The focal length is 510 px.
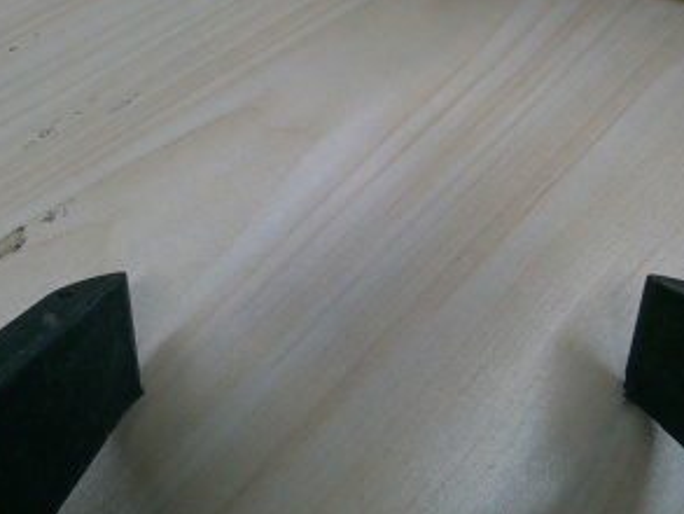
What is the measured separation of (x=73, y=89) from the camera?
0.426ft

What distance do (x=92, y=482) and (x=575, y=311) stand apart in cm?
9.8

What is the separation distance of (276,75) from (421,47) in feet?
0.132

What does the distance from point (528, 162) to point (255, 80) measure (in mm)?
72

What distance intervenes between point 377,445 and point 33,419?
0.056m

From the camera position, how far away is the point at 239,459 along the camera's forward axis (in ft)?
0.297

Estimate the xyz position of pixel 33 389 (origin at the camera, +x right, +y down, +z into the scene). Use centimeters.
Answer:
(-3.6, 1.5, 5.8)

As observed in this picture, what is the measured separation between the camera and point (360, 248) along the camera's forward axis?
11.0 centimetres

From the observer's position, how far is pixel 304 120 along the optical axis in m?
0.126

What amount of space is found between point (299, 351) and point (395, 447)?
25 mm

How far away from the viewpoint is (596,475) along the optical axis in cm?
9.0

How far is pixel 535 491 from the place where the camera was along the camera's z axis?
0.292ft

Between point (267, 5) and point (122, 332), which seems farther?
point (267, 5)

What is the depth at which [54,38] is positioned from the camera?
0.455 feet

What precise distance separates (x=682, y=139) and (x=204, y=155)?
0.386ft

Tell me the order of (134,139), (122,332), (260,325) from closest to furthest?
(122,332) < (260,325) < (134,139)

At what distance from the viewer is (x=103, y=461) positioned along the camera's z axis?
90 mm

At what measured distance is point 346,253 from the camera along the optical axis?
0.110 meters

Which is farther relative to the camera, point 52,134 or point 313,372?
point 52,134

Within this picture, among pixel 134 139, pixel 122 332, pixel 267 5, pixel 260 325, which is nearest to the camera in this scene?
pixel 122 332

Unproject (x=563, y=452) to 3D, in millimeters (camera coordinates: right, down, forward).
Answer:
(40, 35, 92)

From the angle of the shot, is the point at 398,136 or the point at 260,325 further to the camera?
the point at 398,136

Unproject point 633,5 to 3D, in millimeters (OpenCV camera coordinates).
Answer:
(85, -73, 148)
